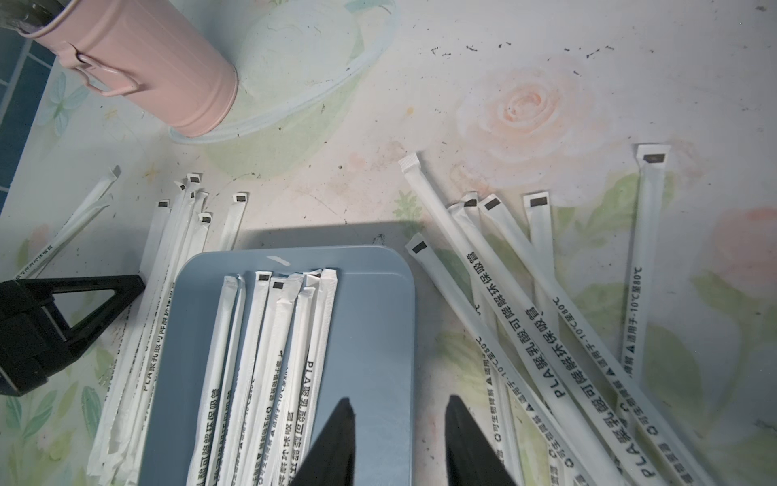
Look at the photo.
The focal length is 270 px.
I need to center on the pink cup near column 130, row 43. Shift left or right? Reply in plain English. Compared with the jaws, the pink cup near column 130, row 43 is off to the left.
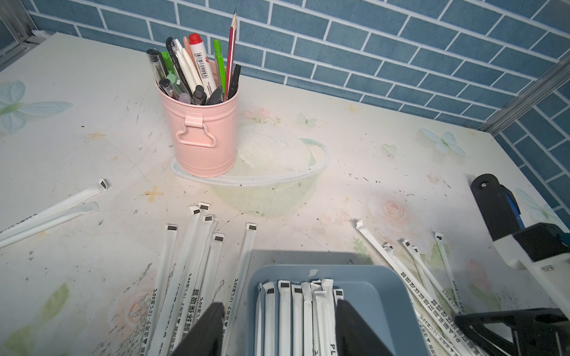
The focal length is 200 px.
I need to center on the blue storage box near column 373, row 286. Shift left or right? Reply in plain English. Compared with the jaws, the blue storage box near column 373, row 286 is off to the right.
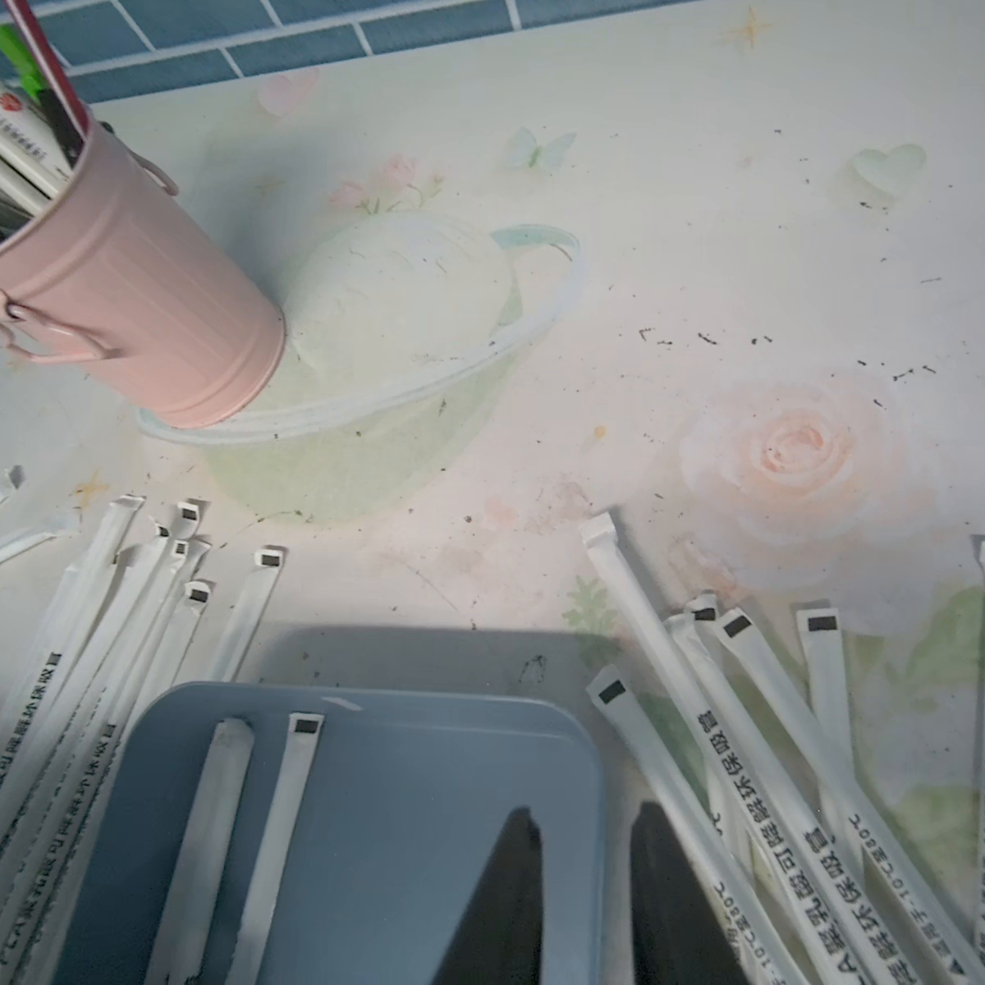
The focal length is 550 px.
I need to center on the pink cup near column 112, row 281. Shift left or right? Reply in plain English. Compared with the jaws, the pink cup near column 112, row 281 is off to the left.
